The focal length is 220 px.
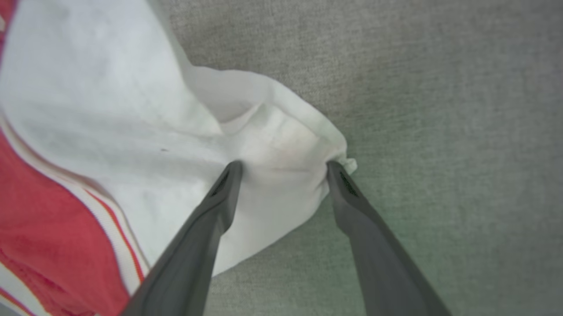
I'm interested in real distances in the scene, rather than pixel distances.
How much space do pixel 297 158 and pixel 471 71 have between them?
7.8cm

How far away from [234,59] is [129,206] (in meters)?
0.095

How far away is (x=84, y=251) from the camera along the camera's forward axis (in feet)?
0.384

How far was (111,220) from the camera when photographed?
114 millimetres

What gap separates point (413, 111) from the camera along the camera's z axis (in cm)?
8.7

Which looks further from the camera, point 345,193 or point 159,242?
point 159,242

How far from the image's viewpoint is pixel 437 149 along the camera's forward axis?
0.289ft

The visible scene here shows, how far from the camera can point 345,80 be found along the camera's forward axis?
0.089m

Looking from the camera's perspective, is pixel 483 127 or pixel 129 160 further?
pixel 129 160

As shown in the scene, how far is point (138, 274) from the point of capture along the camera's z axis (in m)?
0.118

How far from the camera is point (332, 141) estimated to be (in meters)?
0.094

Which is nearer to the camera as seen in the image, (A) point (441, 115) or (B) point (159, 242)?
(A) point (441, 115)

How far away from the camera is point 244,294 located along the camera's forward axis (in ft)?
0.373

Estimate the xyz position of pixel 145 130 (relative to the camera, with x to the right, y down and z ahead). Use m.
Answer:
(-0.066, -0.013, 0.104)

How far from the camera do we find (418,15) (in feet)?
0.271

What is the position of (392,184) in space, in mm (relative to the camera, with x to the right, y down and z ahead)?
(48, 13, 93)

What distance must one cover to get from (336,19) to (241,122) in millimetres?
58

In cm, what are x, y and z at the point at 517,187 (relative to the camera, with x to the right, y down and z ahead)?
(9.9, 1.3, 8.5)

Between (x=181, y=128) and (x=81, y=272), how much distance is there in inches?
4.15

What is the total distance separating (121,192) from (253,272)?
0.268ft

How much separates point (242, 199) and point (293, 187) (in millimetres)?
26
